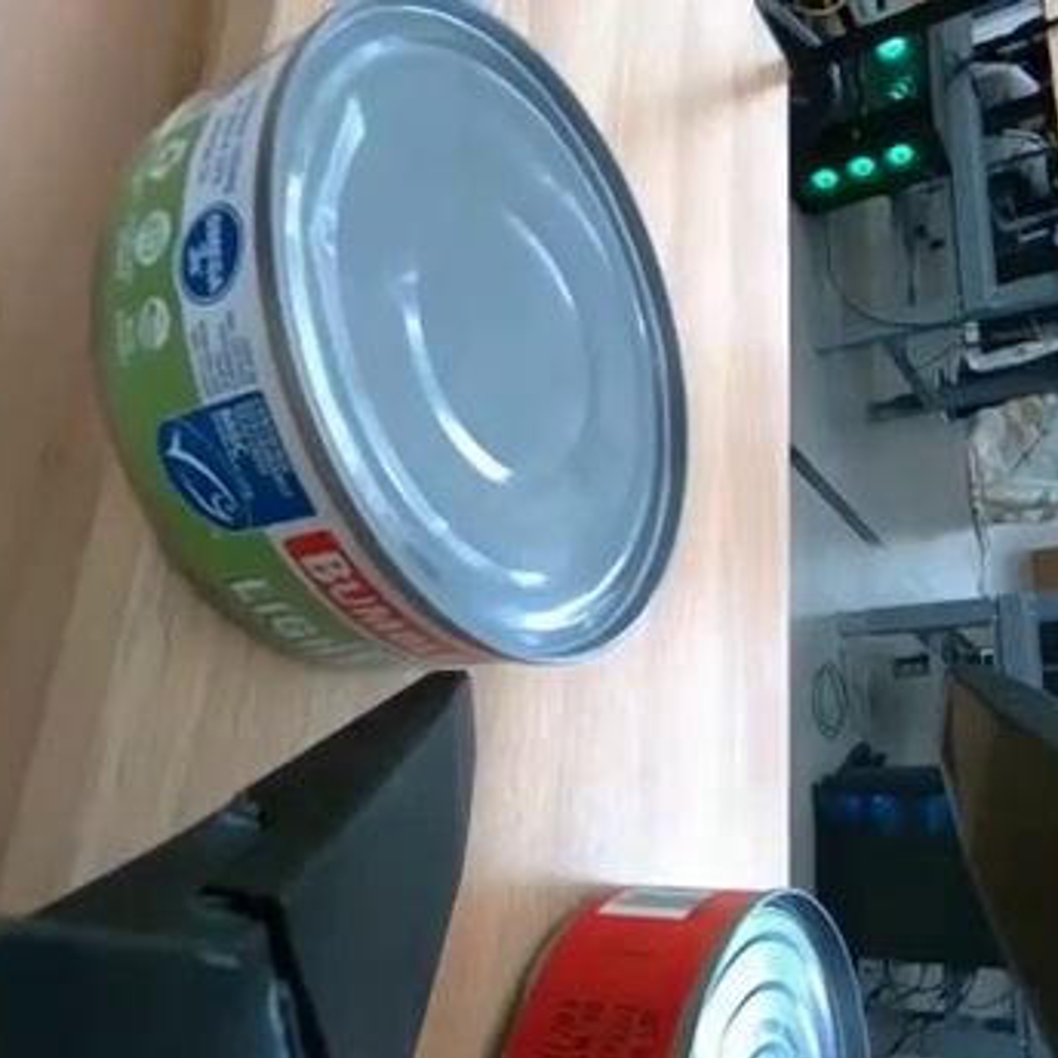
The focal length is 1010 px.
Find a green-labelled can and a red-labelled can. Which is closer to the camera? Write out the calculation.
Green-labelled can: at (401, 385), depth ≈ 11.0 cm
Red-labelled can: at (693, 1001), depth ≈ 14.2 cm
Depths: 11.0 < 14.2
Closer: green-labelled can
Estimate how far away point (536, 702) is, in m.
0.174
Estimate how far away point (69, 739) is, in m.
0.107
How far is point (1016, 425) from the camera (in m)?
3.896
